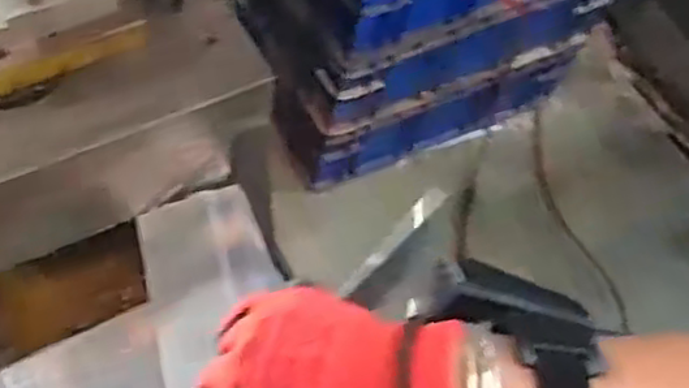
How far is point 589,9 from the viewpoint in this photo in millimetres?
1214

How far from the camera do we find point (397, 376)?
35.6cm

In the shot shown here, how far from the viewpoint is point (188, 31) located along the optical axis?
616mm

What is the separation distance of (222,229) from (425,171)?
29.38 inches

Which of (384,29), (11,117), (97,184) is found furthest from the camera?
(384,29)

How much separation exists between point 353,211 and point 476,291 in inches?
37.55

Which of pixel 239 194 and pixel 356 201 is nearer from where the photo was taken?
pixel 239 194

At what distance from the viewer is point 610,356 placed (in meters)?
0.36

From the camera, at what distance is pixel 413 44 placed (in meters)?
1.08

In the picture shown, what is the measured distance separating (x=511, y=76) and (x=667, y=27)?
0.34 m

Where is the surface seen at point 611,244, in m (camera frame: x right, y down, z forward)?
(0.418, 0.075, 1.413)

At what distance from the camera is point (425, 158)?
136.6 centimetres

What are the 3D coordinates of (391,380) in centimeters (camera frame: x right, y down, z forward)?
(1.8, 7.6, 35.6)

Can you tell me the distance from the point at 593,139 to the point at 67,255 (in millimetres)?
854

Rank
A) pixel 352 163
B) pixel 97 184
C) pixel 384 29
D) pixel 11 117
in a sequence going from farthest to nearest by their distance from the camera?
pixel 352 163
pixel 384 29
pixel 97 184
pixel 11 117

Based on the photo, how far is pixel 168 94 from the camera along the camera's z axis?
61.5 centimetres

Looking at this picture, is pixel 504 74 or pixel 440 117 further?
pixel 440 117

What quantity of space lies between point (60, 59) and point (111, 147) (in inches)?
3.32

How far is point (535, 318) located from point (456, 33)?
0.78 meters

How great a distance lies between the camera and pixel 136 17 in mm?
577

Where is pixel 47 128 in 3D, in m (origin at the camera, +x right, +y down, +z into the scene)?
(-0.217, -0.047, 0.580)

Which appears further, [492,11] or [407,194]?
[407,194]

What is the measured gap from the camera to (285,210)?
4.352 ft
